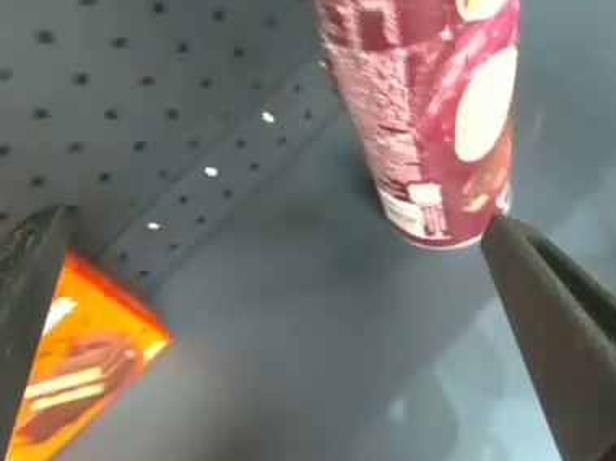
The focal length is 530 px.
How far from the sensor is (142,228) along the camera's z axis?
0.31m

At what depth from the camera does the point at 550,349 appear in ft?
0.34

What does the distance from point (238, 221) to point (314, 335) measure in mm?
97

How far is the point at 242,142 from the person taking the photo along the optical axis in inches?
12.88

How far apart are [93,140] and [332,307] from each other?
0.15m

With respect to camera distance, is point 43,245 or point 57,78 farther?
point 57,78

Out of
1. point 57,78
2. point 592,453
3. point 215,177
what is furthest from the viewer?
point 215,177

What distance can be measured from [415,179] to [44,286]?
0.600 feet

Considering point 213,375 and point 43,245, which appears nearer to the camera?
point 43,245

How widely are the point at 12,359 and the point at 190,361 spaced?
0.22m

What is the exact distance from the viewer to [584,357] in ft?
0.31

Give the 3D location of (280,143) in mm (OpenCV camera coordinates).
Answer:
(-19, -57, 351)

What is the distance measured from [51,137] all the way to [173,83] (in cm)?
6.9

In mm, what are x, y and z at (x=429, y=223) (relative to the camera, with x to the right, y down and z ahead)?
(60, -3, 280)

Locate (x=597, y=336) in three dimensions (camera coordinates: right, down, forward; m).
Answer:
(0.046, 0.017, 0.092)

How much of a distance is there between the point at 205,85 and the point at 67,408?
196mm

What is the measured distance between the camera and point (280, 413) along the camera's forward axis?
274mm

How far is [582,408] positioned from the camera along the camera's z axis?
3.69 inches

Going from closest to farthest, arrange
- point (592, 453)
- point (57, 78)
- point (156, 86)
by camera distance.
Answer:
point (592, 453) → point (57, 78) → point (156, 86)

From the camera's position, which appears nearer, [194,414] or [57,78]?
[57,78]

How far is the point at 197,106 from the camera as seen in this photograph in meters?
0.29

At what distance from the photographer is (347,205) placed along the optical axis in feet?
1.09

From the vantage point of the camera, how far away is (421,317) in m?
0.28
